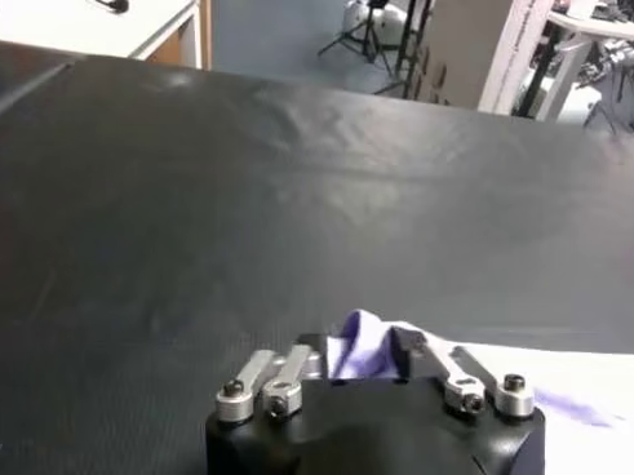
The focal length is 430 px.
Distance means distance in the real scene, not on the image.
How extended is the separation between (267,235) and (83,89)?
11.27 inches

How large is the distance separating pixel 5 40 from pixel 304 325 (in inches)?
21.19

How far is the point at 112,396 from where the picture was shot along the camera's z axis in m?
0.21

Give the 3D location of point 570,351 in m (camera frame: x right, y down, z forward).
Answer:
(0.162, 0.073, 0.260)

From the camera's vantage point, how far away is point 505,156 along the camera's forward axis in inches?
17.88

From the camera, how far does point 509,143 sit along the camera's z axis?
477 mm

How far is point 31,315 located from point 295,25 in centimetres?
390.9

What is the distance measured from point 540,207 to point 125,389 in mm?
364

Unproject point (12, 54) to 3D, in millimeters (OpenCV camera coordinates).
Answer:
(-336, -202, 489)

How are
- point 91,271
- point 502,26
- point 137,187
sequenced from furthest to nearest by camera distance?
point 502,26
point 137,187
point 91,271

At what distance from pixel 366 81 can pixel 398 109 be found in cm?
253.1

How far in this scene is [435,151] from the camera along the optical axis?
0.44 metres

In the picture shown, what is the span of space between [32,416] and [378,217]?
0.819 feet

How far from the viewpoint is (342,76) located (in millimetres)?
2872

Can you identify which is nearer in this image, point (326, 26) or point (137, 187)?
point (137, 187)

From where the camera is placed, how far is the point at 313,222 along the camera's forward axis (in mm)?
329

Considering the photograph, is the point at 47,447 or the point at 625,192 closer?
the point at 47,447

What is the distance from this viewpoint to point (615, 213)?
1.291 feet

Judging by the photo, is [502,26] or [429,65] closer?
[502,26]

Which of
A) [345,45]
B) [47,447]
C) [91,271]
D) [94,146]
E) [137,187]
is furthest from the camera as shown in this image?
[345,45]

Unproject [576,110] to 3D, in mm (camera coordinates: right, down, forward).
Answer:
(1652, -808, 2580)

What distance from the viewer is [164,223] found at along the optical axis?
308mm

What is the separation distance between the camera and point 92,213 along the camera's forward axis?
1.008 feet
